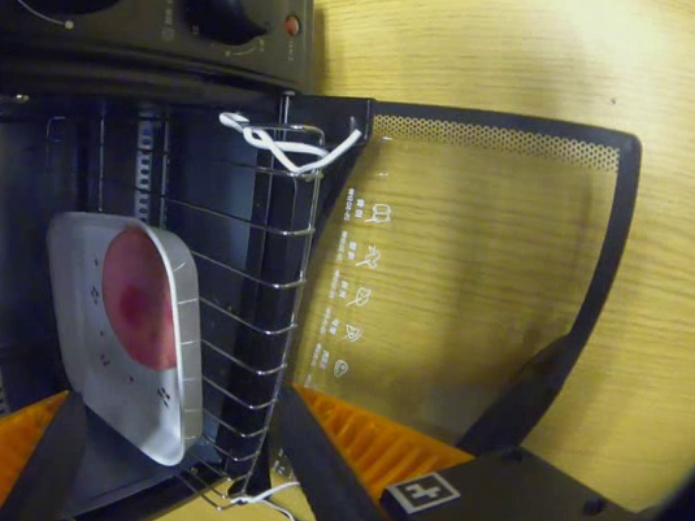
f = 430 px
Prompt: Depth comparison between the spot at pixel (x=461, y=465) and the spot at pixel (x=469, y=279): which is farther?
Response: the spot at pixel (x=469, y=279)

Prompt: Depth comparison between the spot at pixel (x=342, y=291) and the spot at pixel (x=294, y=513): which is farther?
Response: the spot at pixel (x=294, y=513)

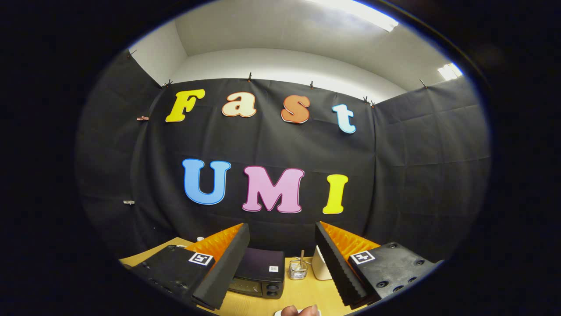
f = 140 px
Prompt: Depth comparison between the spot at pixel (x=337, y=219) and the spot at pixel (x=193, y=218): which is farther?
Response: the spot at pixel (x=337, y=219)

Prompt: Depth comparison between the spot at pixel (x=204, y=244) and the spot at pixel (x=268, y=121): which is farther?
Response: the spot at pixel (x=268, y=121)

